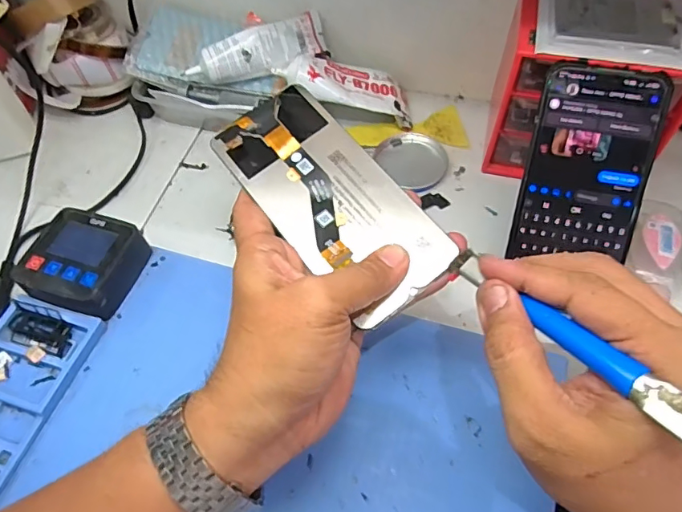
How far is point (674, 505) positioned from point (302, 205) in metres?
0.22

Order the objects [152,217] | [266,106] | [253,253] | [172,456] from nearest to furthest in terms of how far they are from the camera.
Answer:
1. [172,456]
2. [253,253]
3. [266,106]
4. [152,217]

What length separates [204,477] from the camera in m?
0.22

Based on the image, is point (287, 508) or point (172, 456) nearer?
point (172, 456)

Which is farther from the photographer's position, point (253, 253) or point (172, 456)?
point (253, 253)

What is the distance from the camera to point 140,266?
0.38 meters

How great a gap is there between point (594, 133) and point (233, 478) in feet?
1.00

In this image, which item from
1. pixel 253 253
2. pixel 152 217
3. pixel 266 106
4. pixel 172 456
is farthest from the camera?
pixel 152 217

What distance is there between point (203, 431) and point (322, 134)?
0.18 metres

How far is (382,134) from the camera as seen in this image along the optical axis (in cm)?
46.6

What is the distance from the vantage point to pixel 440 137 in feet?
1.52

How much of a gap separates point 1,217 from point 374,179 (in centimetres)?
32.7

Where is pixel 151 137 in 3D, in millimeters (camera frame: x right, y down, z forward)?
(-178, -111, 470)

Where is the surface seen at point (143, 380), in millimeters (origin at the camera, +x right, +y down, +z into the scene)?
(-134, 84, 339)

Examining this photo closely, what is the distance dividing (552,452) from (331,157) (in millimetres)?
195

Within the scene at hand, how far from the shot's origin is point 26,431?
314 mm

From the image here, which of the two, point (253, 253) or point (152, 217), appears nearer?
point (253, 253)

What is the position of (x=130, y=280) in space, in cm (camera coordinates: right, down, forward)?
(-15.6, 1.8, 37.0)

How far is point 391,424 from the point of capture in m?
0.32

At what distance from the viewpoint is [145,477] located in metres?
0.22

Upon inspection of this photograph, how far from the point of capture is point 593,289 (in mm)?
205

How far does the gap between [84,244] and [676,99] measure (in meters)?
0.43

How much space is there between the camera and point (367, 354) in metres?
0.34
